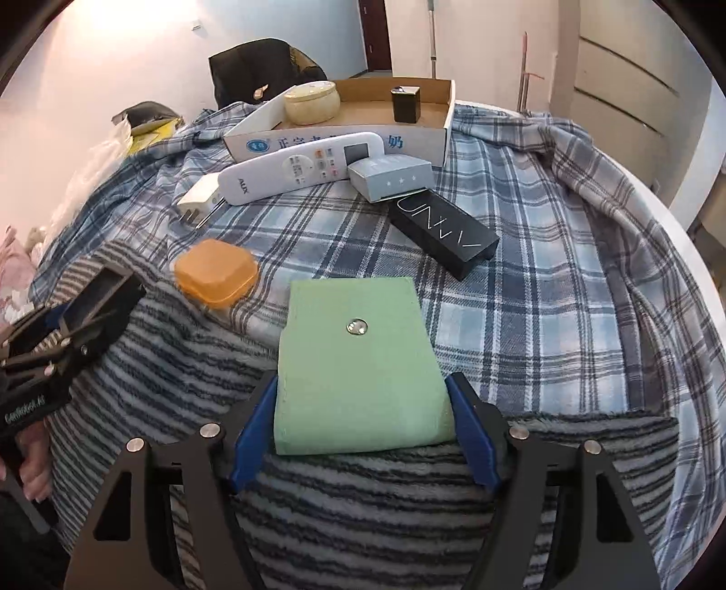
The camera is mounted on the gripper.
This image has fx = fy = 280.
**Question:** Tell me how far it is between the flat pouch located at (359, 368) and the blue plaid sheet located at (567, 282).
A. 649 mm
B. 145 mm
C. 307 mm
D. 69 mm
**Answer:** B

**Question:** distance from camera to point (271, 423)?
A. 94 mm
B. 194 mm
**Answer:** A

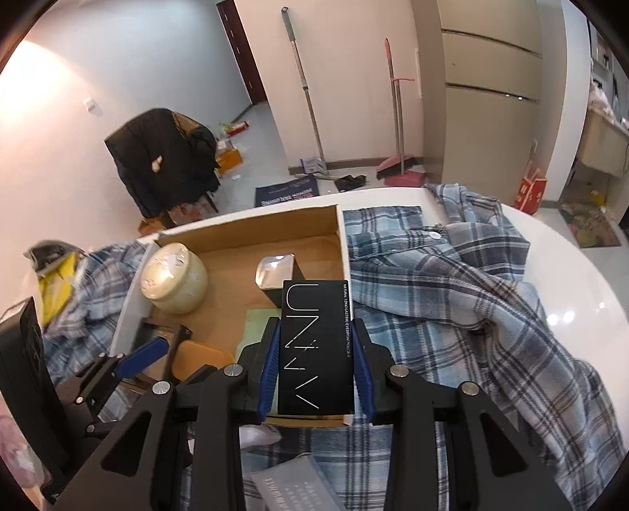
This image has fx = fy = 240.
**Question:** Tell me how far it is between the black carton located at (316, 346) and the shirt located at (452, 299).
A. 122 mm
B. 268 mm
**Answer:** A

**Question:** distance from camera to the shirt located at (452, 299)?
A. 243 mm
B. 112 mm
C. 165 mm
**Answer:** C

